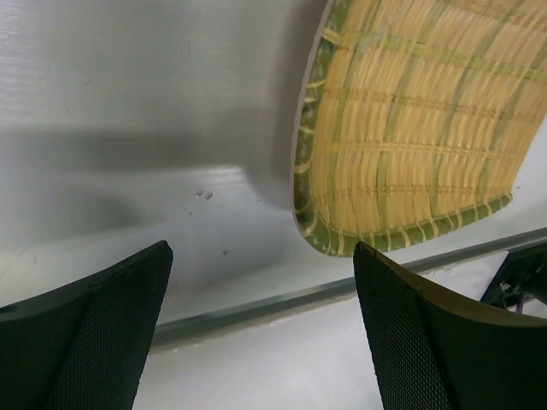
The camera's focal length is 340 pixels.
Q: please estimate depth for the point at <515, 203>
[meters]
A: about 0.339 m
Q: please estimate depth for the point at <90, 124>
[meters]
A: about 0.130 m
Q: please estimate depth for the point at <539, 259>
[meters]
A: about 0.407 m
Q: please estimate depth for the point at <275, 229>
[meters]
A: about 0.202 m
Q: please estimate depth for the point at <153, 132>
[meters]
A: about 0.143 m
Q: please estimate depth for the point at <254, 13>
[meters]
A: about 0.138 m
